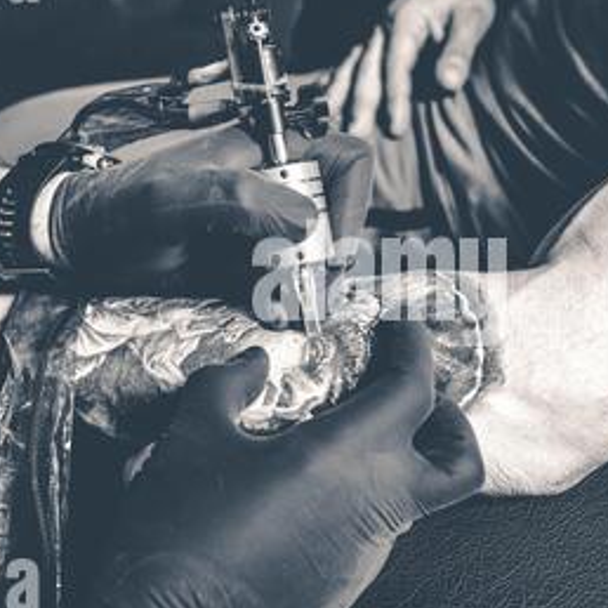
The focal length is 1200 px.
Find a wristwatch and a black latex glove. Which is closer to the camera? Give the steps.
Wristwatch: at (22, 203), depth: about 47.6 cm
Black latex glove: at (281, 503), depth: about 40.2 cm
Compare the depths: 40.2 < 47.6
Closer to the camera: black latex glove
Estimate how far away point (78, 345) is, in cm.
46.9
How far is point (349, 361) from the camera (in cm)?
46.2
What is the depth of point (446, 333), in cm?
46.9
